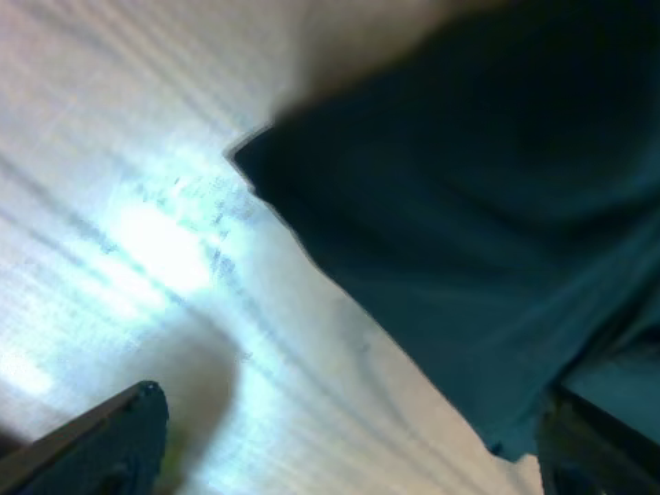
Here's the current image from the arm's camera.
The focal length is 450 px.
Q: How much farther from the camera is the surface at (304, 213) than the surface at (107, 431)?
A) 13 cm
B) 8 cm
A: A) 13 cm
Q: What's the distance to the surface at (279, 186) from the camera position?
A) 31 cm
B) 20 cm
A: B) 20 cm
Q: How far off is the surface at (400, 336) from whoever took this picture?
A) 135 cm
B) 41 cm
C) 23 cm
D) 75 cm
A: C) 23 cm
Q: How far is it from the surface at (626, 81) over to the surface at (255, 402)?
A) 23 cm
B) 142 cm
C) 78 cm
D) 42 cm
A: A) 23 cm
Q: Work out how far the surface at (403, 237) is from the camera's viewpoint.
A) 64 cm
B) 36 cm
C) 20 cm
A: C) 20 cm
Q: Estimate how far the surface at (403, 237) lies from the surface at (304, 213) in the physical scene.
A) 5 cm
B) 2 cm
A: A) 5 cm
